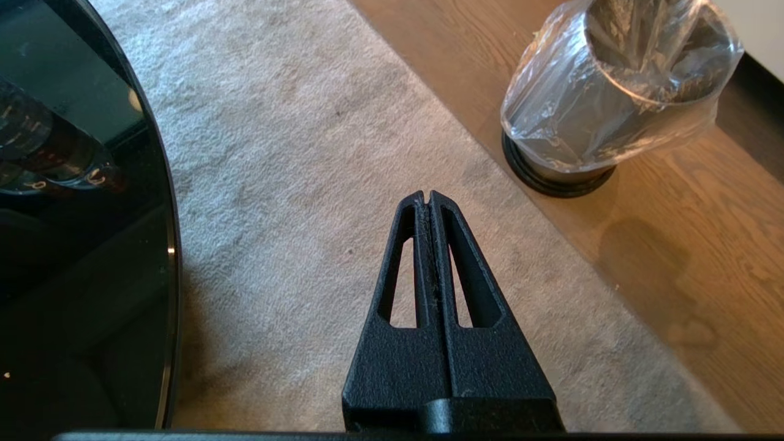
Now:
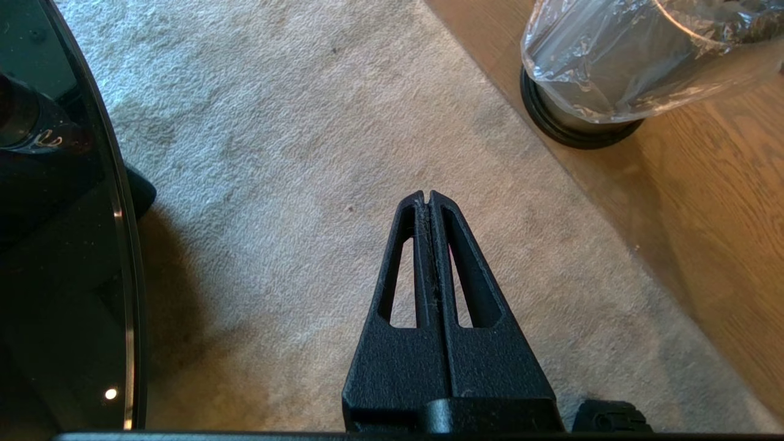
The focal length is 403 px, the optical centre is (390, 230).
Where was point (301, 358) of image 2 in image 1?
[300, 395]
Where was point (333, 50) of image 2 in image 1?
[337, 113]
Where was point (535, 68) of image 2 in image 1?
[512, 129]
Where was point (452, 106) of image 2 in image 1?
[442, 160]
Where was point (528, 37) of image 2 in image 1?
[505, 103]
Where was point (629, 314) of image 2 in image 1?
[615, 351]
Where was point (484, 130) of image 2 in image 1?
[471, 181]
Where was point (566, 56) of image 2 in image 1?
[537, 117]
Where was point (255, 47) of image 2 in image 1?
[268, 110]
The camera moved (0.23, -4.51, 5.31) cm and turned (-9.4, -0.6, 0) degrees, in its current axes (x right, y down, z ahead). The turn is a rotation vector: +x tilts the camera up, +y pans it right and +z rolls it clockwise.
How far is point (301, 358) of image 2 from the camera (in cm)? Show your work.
Match in image 1: (300, 395)
Lens distortion: small
Corrected for the turn = (300, 395) rotated by (9.4, 0.6, 0) degrees = (309, 322)
Disparity in y = 322 - 358 = -36 px
Pixels from centre = 322 - 230 = 92 px
Depth = (focal length · move down - pixels from centre · move ahead) / disparity = (403 · (-4.51) - 92 · 5.31) / (-36) = (-1817.53 - 488.52) / (-36) = -2306.05 / (-36) = 64.1 cm
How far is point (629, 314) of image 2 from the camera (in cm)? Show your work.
Match in image 1: (615, 351)
Lens distortion: small
Corrected for the turn = (615, 351) rotated by (9.4, 0.6, 0) degrees = (613, 282)
Disparity in y = 282 - 314 = -32 px
Pixels from centre = 282 - 230 = 52 px
Depth = (focal length · move down - pixels from centre · move ahead) / disparity = (403 · (-4.51) - 52 · 5.31) / (-32) = (-1817.53 - 276.12) / (-32) = -2093.65 / (-32) = 65.4 cm
